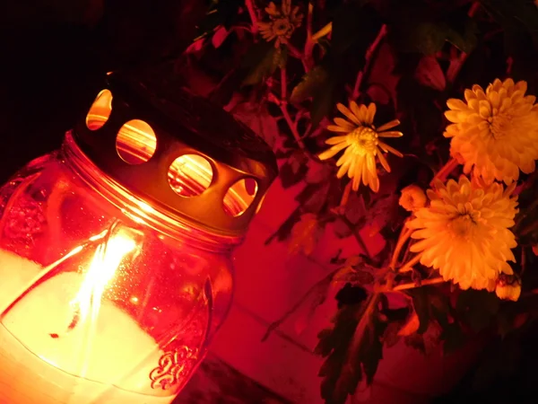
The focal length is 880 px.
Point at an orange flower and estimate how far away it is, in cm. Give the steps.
Pixel: (360, 144)
Edge pixels: (354, 101), (364, 184)
Apparent span = √((364 - 354)² + (184 - 101)²) = 84 px
Real span ≈ 3.5 cm
Distance = focal length · real span / apparent span = 880 · 3.5 / 84 = 36.7 cm
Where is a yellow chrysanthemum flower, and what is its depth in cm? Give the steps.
Pixel: (466, 232)
Edge pixels: (460, 177), (475, 288)
Apparent span = √((475 - 460)² + (288 - 177)²) = 112 px
Real span ≈ 4.6 cm
Distance = focal length · real span / apparent span = 880 · 4.6 / 112 = 36.1 cm
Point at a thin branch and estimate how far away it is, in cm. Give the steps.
Pixel: (298, 304)
Edge pixels: (262, 338), (340, 268)
Apparent span = √((340 - 262)² + (338 - 268)²) = 105 px
Real span ≈ 5.3 cm
Distance = focal length · real span / apparent span = 880 · 5.3 / 105 = 44.4 cm
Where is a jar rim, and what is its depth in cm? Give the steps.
Pixel: (140, 205)
Edge pixels: (61, 153), (228, 250)
Apparent span = √((228 - 61)² + (250 - 153)²) = 193 px
Real span ≈ 7.9 cm
Distance = focal length · real span / apparent span = 880 · 7.9 / 193 = 36.0 cm
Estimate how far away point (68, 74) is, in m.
0.553
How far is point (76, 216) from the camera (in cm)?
37.1
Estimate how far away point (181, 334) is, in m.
0.393
